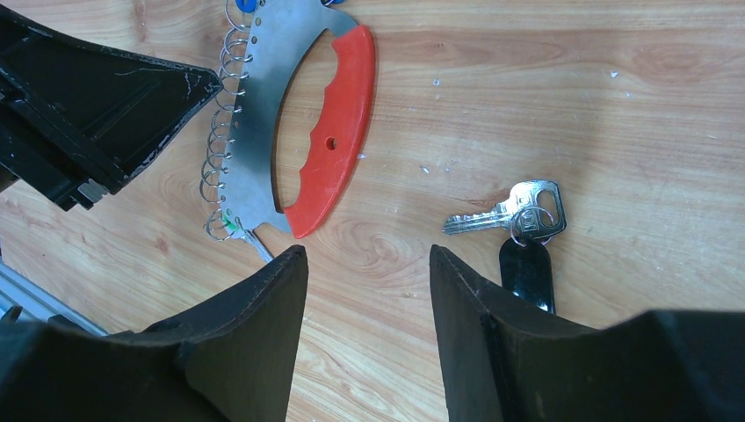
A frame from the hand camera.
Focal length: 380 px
(1) Slicing the image top to bottom at a point between the black-tagged key at pixel x=524, y=261 and the red grip, would the red grip be in the right or left half?
Solution: Left.
(2) Starting at the red grip in the picture, which horizontal direction leads toward the black-tagged key at pixel x=524, y=261, left or right?
Solution: Right.
(3) With y measured downward from the top of the image, whose center has the lower y number, the red grip or the black-tagged key at pixel x=524, y=261?
Solution: The red grip.
(4) Reading the photo row by row from the bottom, which of the black-tagged key at pixel x=524, y=261 or the red grip would you reach first?
Solution: The black-tagged key.
